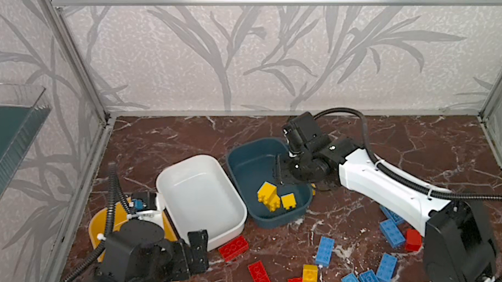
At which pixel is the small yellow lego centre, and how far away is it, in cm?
(309, 276), 89.6 cm
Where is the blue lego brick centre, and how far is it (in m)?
(325, 251), 0.935 m
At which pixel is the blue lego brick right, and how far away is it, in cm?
(386, 270), 90.3 cm
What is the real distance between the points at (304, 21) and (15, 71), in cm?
67.8
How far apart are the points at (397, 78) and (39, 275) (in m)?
1.075
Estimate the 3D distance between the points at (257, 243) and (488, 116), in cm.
82.3
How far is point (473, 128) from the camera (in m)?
1.214
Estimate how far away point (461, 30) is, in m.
1.068
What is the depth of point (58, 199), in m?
1.046
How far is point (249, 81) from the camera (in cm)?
118.7
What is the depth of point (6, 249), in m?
0.851
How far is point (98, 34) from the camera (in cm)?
105.5
